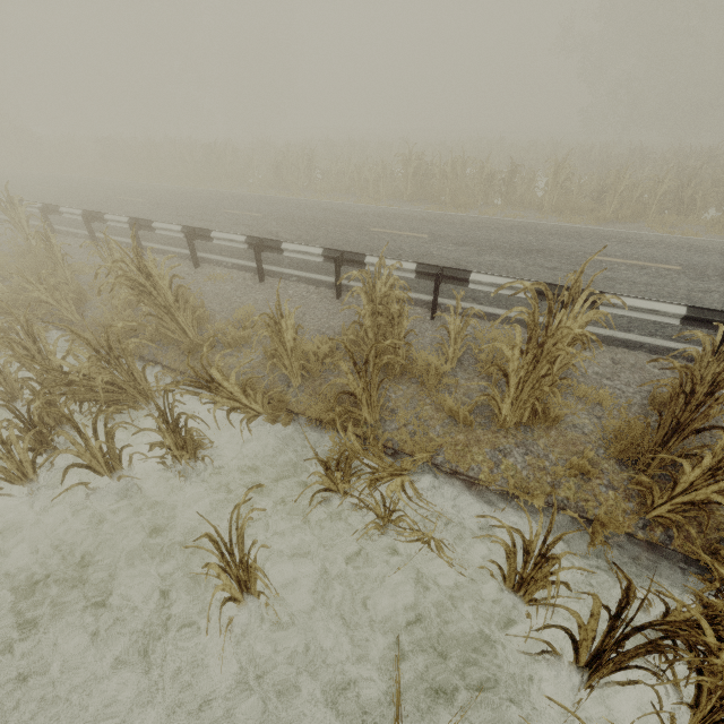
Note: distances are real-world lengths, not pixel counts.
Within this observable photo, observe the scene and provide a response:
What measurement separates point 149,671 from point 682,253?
12.5m

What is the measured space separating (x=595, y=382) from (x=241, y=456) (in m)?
5.10

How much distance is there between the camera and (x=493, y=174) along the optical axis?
14586 millimetres

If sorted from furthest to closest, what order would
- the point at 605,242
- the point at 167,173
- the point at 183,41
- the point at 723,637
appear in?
the point at 183,41 > the point at 167,173 > the point at 605,242 > the point at 723,637

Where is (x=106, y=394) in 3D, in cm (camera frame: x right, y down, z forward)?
(-339, 43, 480)

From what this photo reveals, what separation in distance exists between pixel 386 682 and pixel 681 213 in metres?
17.5

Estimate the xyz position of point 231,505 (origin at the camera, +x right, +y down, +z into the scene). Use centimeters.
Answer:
(-162, 177, 448)

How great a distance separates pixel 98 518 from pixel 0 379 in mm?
2736

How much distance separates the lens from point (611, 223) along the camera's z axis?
40.6 feet

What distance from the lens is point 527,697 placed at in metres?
3.00

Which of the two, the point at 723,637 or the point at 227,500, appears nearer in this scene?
the point at 723,637

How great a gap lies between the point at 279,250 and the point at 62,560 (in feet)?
20.4

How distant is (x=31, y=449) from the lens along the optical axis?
4.27 m

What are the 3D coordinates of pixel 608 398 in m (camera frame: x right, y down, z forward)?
(3.22, 0.48, 4.73)

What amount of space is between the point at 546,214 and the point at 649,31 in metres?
28.5

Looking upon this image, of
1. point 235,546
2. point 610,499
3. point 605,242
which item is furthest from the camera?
point 605,242

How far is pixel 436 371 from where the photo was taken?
5.22m

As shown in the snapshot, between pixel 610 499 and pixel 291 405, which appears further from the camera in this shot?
pixel 291 405

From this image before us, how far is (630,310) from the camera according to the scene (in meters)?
5.47

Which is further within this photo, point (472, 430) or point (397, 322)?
point (397, 322)

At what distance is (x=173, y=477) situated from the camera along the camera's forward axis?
190 inches

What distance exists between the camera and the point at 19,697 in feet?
9.89
